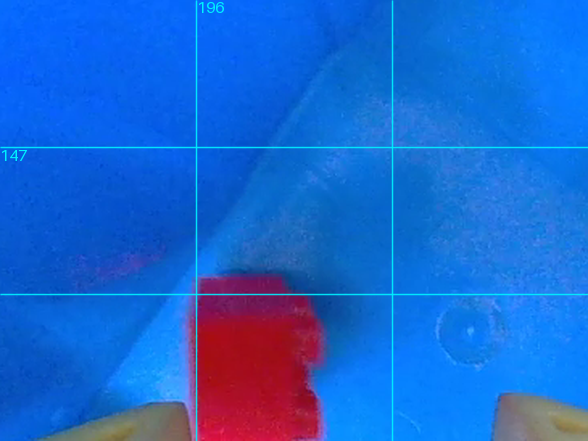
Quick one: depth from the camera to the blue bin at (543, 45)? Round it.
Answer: 14 cm
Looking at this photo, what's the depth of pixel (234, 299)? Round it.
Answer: 13 cm
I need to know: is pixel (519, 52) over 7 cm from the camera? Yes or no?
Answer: yes
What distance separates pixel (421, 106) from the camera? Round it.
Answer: 14 cm
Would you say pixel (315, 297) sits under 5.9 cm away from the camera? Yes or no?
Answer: no
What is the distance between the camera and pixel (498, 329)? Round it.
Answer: 14 cm
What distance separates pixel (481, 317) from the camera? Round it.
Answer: 14 cm
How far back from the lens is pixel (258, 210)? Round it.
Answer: 15 cm
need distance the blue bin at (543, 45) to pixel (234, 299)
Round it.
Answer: 9 cm
